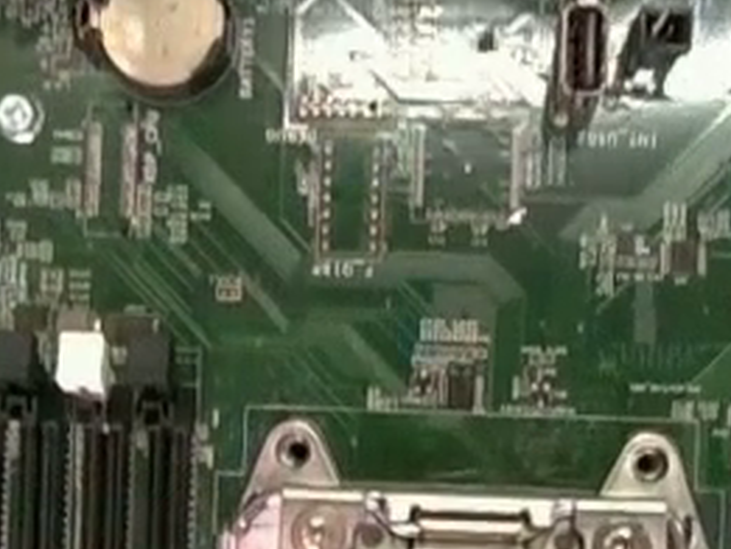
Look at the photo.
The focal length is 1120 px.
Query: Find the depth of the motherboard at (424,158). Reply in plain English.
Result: It's 0.180 meters away.
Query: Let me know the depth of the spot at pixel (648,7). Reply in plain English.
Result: Around 0.180 meters.
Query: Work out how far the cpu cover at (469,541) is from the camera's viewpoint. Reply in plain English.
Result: 0.165 meters.
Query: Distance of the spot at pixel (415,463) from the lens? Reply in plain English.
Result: Depth: 0.173 meters.
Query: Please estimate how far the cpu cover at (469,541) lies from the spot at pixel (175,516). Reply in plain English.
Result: About 0.046 meters.
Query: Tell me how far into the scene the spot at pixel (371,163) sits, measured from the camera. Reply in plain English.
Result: About 0.180 meters.
